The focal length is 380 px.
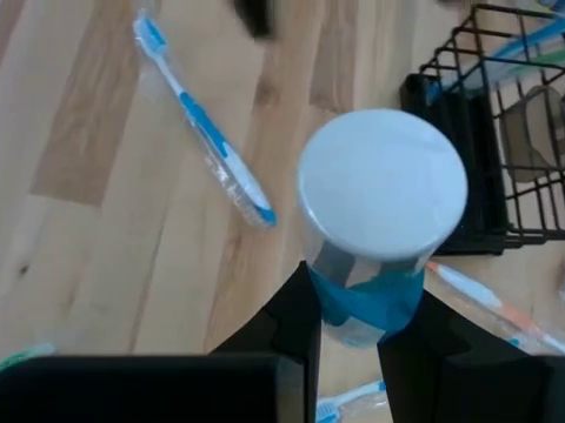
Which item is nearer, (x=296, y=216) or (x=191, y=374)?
(x=191, y=374)

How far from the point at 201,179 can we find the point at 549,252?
30.2 cm

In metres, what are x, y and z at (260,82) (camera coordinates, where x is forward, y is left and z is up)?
(0.312, 0.017, 0.104)

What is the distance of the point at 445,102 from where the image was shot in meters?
0.307

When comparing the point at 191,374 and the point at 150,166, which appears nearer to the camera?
the point at 191,374

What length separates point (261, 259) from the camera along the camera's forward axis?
28.0cm

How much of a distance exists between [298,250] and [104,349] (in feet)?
0.471

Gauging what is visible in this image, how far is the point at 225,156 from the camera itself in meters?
0.284

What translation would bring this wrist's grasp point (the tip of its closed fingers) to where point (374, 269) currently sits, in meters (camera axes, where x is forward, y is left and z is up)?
(-0.053, 0.006, 0.011)

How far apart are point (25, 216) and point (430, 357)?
0.924 feet

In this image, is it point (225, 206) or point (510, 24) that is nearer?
point (225, 206)

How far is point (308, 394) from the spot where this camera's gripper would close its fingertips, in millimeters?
43

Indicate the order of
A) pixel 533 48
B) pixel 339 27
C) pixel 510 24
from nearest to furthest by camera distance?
pixel 533 48, pixel 339 27, pixel 510 24

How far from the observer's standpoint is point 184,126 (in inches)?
11.57

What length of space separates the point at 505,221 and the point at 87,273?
0.317 meters

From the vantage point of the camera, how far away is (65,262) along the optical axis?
10.29 inches

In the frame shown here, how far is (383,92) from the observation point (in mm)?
327

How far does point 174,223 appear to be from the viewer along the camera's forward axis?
0.909ft

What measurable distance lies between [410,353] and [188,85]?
28.0cm

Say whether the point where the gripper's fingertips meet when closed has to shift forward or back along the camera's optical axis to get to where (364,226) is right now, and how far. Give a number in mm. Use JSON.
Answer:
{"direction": "back", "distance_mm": 56}

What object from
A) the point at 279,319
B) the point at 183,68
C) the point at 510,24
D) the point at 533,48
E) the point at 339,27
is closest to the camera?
the point at 279,319

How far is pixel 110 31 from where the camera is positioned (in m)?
0.302

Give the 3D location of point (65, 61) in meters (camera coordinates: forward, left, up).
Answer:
(0.291, 0.158, 0.110)

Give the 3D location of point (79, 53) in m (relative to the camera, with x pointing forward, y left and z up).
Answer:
(0.294, 0.150, 0.117)

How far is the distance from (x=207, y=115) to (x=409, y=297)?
0.257 metres

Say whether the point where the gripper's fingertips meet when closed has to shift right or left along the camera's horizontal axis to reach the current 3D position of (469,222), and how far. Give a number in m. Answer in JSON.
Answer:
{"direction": "right", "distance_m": 0.130}

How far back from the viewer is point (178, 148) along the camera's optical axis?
0.289m
